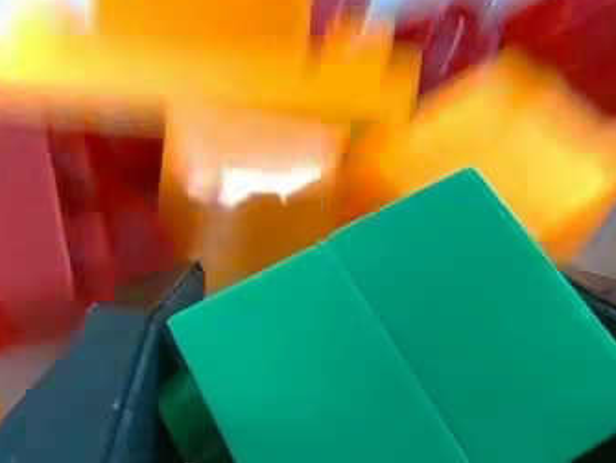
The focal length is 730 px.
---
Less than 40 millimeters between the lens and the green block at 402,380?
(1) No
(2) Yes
1
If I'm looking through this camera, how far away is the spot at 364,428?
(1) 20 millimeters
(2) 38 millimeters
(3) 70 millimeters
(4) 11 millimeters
3
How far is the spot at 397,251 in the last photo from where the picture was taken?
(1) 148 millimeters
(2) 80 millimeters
2
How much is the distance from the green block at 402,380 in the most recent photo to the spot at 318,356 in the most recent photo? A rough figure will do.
9 millimeters.
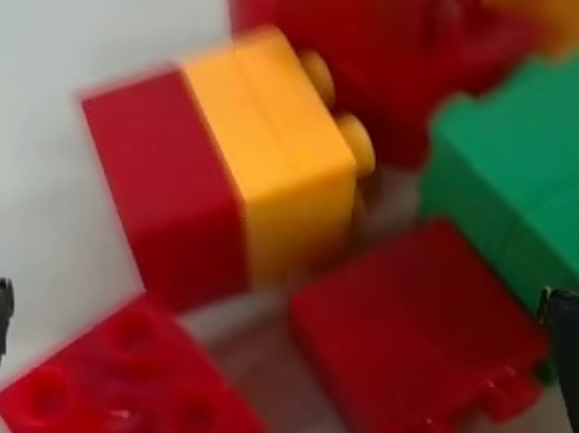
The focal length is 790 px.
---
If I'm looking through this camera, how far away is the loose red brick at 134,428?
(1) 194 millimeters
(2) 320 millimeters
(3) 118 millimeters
3
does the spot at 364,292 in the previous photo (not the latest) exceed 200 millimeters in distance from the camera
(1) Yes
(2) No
2
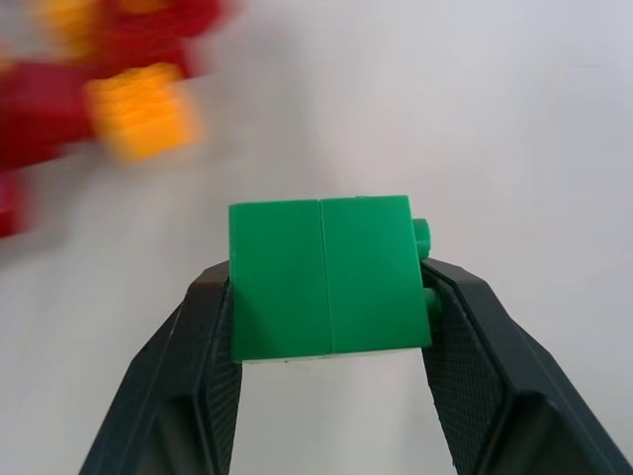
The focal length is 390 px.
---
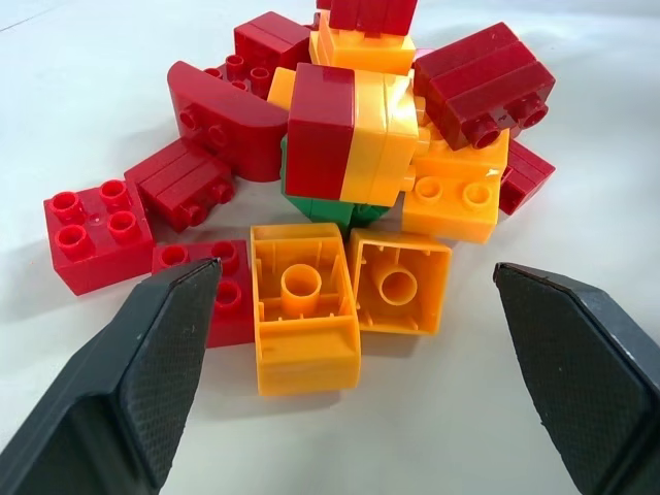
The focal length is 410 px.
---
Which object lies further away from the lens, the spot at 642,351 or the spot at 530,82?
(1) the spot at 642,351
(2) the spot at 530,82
2
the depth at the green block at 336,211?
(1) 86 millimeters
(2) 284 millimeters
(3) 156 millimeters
3
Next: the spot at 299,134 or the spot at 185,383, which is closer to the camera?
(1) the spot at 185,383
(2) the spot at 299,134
1
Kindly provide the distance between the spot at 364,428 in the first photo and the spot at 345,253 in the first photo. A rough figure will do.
20 millimeters.
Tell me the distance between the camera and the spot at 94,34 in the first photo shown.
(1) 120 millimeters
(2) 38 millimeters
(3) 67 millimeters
1
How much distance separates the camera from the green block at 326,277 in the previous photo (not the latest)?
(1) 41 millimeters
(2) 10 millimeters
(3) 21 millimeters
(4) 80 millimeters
4
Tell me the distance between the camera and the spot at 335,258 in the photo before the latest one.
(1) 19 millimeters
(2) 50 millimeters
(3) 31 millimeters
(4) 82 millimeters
4
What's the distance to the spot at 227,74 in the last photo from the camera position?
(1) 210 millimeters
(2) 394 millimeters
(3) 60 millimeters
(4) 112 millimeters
1
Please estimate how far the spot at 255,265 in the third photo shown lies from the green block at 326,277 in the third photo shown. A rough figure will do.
15 millimeters.
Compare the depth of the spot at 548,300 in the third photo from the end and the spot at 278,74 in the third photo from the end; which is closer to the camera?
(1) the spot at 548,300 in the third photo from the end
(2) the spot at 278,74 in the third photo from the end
1
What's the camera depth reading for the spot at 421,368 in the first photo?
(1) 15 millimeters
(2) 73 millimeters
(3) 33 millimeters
2
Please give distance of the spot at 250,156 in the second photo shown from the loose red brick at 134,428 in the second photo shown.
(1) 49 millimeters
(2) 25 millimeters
1
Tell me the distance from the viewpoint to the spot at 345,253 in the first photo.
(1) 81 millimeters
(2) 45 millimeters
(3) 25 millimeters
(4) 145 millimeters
1
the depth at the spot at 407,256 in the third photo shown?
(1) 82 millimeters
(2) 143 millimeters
1
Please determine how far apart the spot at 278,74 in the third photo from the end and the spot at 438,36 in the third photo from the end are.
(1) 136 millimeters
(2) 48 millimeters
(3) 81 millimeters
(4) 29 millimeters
4
